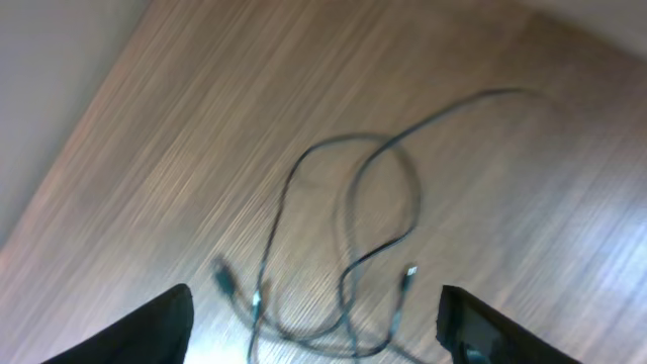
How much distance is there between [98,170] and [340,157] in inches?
11.87

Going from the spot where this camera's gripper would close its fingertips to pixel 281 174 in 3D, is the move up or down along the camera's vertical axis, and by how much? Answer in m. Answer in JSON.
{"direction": "up", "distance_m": 0.042}

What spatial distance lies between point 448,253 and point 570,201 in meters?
0.117

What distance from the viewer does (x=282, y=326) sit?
33.8cm

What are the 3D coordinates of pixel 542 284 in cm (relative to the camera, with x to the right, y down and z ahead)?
(20.0, 9.3, 29.2)

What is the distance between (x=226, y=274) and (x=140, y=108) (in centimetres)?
22.7

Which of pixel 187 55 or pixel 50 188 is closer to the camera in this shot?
pixel 187 55

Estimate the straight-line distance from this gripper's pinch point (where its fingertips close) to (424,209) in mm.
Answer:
245

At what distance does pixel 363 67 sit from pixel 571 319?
0.995 feet

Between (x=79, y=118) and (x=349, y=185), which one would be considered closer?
(x=349, y=185)

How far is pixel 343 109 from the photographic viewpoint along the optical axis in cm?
34.2

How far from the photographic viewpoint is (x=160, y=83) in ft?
1.289

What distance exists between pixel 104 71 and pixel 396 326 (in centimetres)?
45.7

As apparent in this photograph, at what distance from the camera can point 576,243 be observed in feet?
0.949

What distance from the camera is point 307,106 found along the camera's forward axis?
13.79 inches

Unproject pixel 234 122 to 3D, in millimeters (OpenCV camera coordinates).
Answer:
(-97, -66, 368)

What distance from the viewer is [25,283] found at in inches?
16.20

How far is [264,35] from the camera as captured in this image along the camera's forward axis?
368 mm

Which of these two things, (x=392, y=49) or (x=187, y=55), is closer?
(x=392, y=49)

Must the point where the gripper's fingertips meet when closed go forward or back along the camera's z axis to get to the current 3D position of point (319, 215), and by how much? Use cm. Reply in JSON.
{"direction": "forward", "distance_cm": 24.4}

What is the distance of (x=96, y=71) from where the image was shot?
16.31 inches

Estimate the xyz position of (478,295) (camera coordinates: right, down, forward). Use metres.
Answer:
(0.147, 0.106, 0.303)

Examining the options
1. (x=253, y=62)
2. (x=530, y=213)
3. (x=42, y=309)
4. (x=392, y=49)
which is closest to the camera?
(x=530, y=213)

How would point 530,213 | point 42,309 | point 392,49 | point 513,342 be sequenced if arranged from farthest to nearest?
point 42,309 → point 392,49 → point 530,213 → point 513,342

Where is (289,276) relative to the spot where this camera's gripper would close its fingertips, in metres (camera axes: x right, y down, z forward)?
(-0.032, 0.064, 0.246)

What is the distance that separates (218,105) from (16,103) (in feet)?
0.729

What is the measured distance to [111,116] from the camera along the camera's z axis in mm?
404
